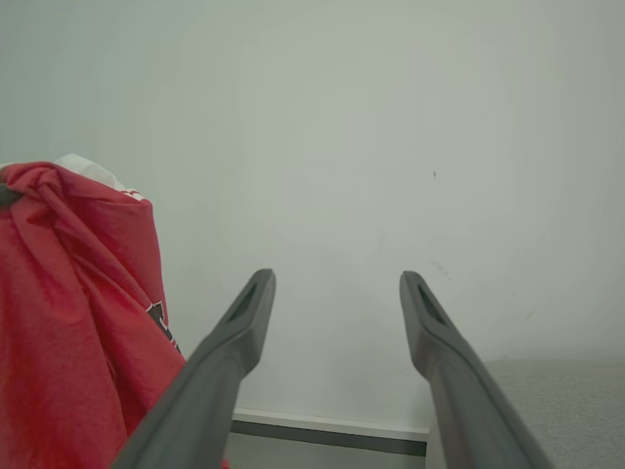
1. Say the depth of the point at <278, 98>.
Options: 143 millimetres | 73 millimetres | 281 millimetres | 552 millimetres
552 millimetres
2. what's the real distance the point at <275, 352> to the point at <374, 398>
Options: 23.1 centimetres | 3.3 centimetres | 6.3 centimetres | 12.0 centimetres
23.1 centimetres
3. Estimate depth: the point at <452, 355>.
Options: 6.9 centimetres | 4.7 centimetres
6.9 centimetres
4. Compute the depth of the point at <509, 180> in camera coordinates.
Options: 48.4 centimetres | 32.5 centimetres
48.4 centimetres
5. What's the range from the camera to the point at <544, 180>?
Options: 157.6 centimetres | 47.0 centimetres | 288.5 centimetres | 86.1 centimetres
47.0 centimetres
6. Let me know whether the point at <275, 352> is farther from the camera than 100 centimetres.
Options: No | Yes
No
